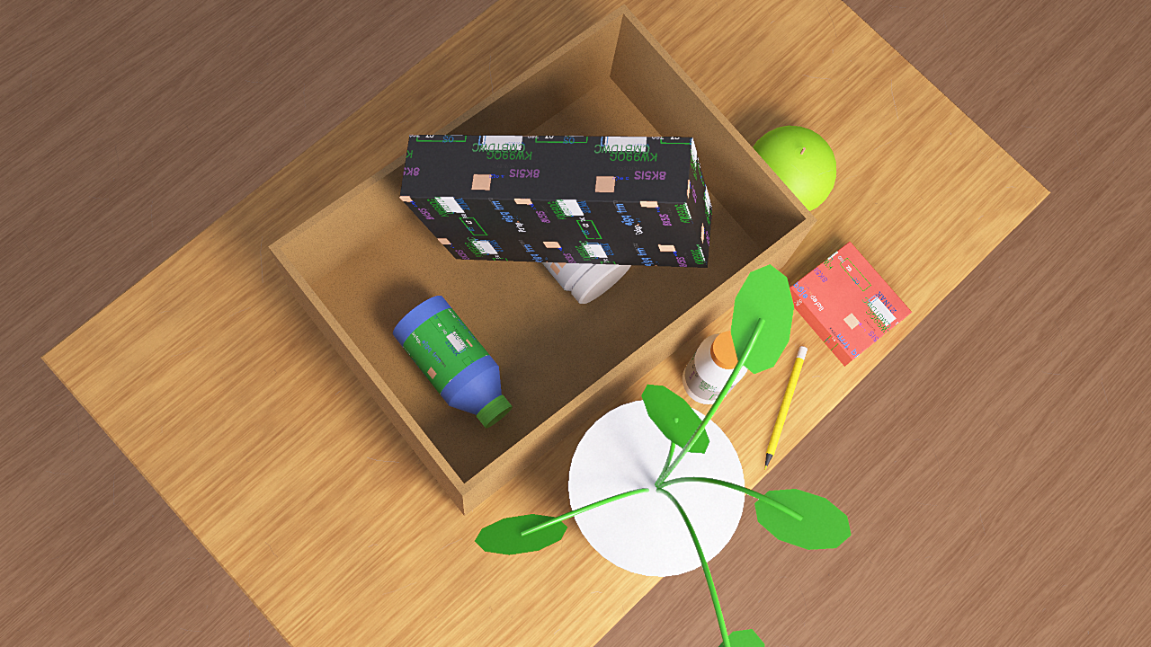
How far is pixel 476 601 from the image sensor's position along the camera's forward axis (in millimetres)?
1018

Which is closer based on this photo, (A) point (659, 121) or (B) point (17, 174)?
(A) point (659, 121)

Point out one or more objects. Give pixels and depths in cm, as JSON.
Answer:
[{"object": "pen", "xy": [785, 404], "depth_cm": 108.1}]

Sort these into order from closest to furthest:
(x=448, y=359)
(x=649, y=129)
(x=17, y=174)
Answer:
(x=448, y=359), (x=649, y=129), (x=17, y=174)

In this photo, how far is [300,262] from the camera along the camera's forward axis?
3.360 feet

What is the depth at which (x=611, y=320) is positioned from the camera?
43.16 inches

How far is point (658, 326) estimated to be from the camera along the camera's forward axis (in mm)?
1098

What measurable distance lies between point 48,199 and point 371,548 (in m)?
1.345

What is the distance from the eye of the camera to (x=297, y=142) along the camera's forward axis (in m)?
2.134

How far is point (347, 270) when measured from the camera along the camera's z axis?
42.93 inches

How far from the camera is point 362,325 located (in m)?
1.077

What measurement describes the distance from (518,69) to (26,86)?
1.345m

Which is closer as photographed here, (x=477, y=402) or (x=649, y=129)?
(x=477, y=402)

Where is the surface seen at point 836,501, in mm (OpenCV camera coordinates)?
(445, 304, 2022)

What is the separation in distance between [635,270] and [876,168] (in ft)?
0.872

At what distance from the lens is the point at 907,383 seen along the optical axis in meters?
2.092

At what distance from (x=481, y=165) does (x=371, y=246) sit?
8.52 inches

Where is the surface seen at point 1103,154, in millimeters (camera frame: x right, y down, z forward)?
(1004, -322, 2254)
